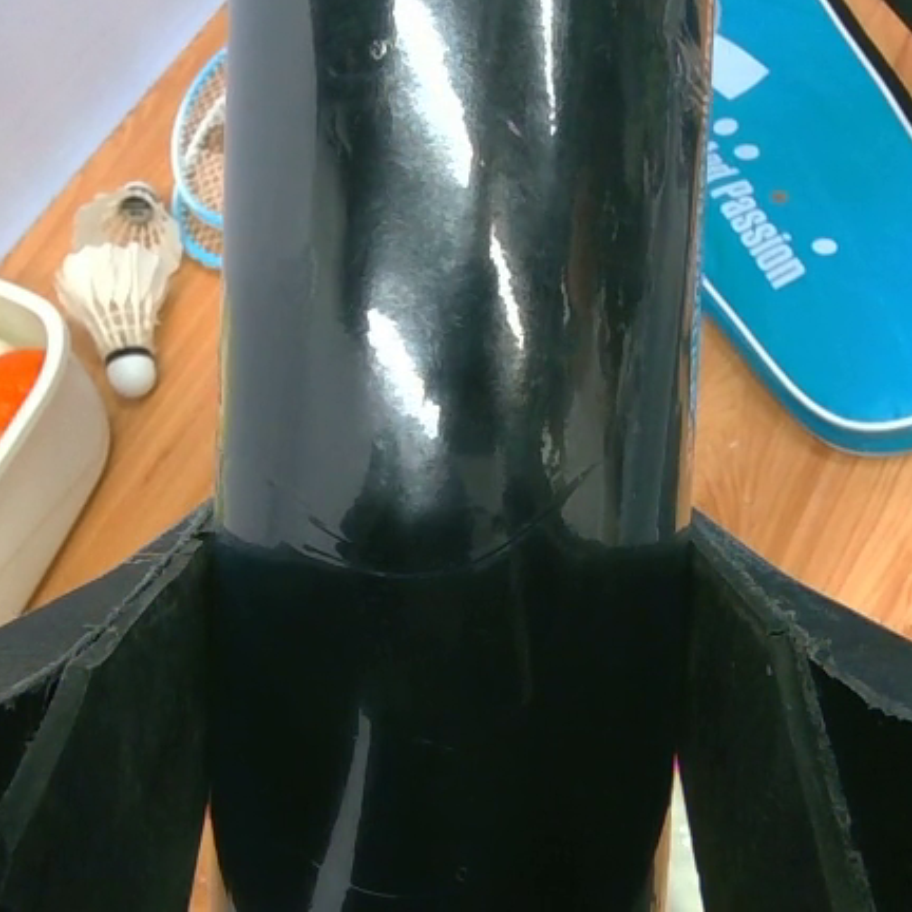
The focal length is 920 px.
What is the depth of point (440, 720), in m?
0.101
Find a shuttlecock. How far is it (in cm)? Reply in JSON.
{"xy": [123, 258], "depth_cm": 52.5}
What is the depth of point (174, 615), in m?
0.104
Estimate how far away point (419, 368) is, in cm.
9.8
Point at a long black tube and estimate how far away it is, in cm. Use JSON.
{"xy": [471, 47], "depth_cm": 9.4}
